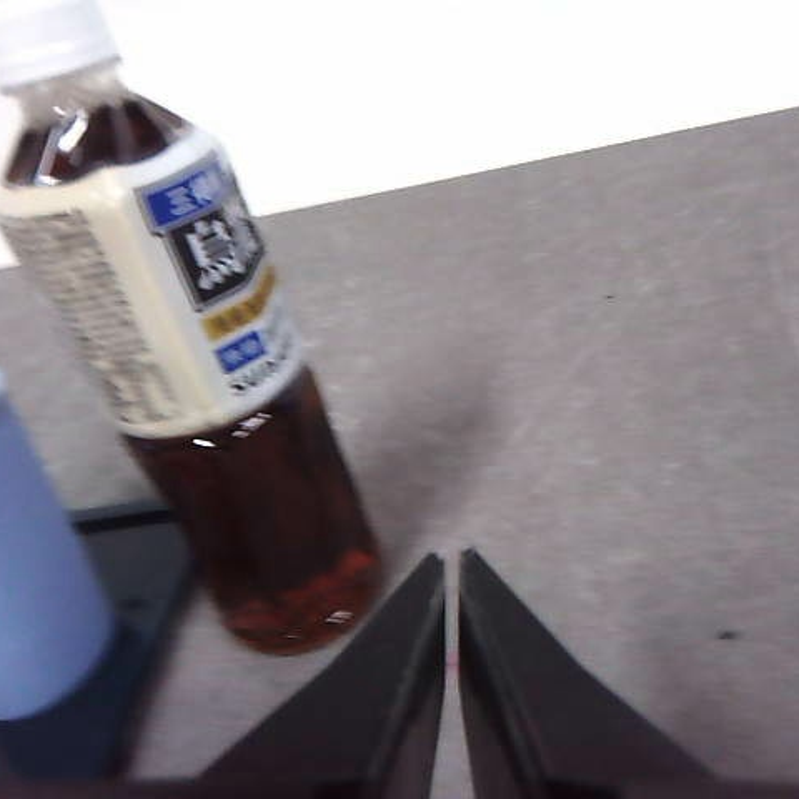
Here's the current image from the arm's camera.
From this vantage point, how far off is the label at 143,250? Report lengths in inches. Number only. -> 7.7
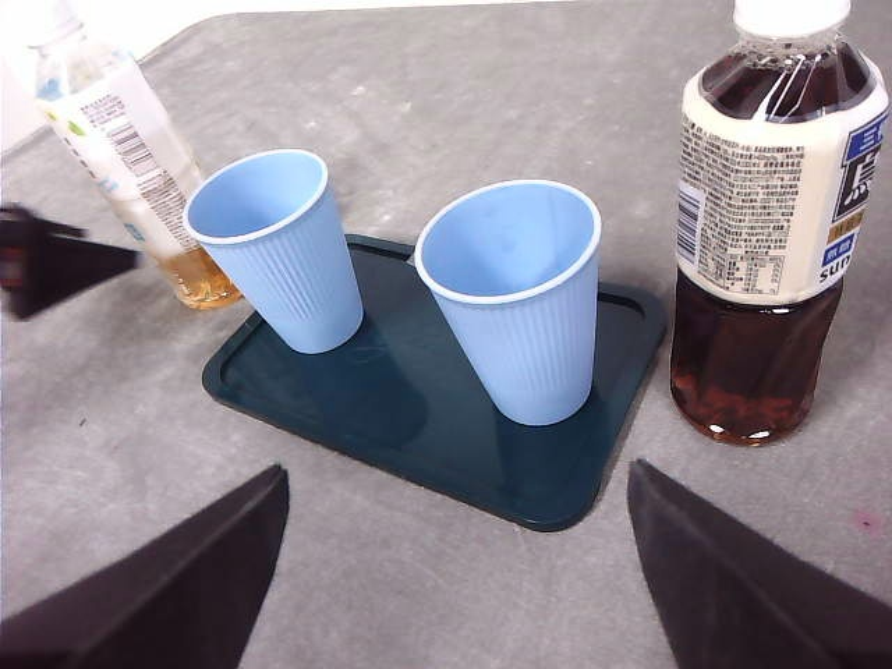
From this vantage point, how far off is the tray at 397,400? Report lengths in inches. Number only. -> 14.3
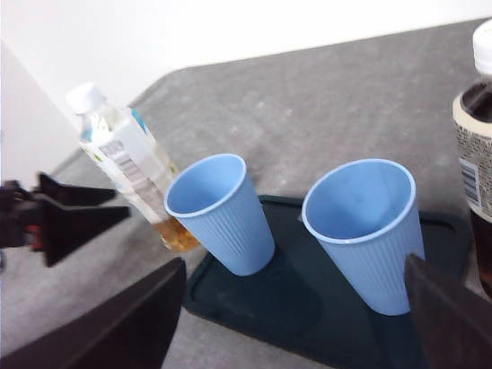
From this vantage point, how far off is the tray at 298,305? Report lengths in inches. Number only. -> 14.3
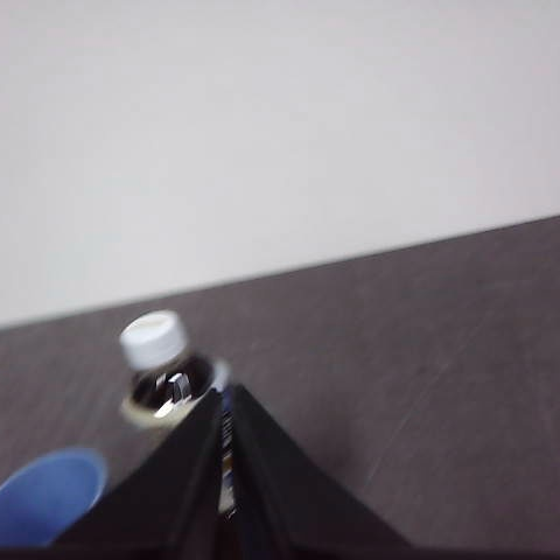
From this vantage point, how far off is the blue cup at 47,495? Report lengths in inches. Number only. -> 14.2
